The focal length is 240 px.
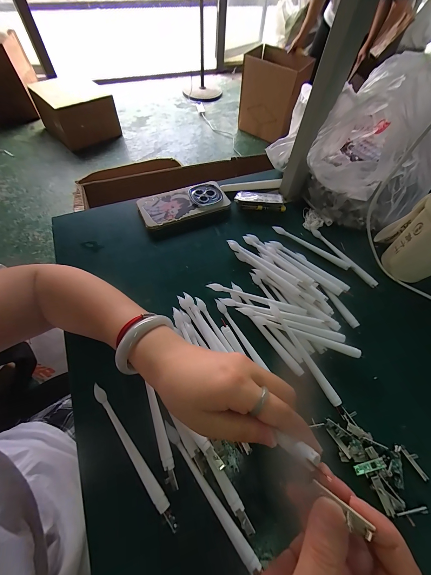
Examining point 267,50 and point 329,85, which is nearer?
point 329,85

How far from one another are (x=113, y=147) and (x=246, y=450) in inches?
85.96

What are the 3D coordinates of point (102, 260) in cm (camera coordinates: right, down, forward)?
(-18.5, -4.4, 38.9)

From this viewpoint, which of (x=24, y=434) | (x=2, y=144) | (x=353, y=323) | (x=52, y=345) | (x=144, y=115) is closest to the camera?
(x=353, y=323)

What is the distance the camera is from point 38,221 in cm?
147.3

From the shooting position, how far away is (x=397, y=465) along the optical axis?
0.251 m

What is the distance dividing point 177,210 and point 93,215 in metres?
0.153

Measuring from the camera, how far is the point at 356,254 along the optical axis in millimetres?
445

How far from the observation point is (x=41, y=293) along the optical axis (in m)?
0.257

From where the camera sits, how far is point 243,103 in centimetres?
200.0

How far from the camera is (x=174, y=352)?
7.85 inches

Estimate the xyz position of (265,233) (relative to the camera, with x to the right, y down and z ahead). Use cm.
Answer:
(9.1, -9.8, 43.0)

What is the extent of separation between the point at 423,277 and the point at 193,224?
1.260 ft

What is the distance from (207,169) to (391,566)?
36.81 inches

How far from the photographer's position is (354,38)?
286mm

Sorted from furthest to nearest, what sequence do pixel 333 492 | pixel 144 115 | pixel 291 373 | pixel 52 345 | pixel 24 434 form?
1. pixel 144 115
2. pixel 52 345
3. pixel 24 434
4. pixel 291 373
5. pixel 333 492

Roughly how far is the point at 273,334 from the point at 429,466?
0.211 m

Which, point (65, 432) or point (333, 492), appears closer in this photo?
point (333, 492)

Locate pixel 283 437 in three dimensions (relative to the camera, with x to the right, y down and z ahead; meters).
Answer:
(0.046, 0.102, 0.160)

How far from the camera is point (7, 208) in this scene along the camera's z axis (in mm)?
1495

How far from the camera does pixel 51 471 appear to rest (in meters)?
0.321

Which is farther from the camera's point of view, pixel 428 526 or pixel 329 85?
pixel 329 85

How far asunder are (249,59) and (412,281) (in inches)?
89.53
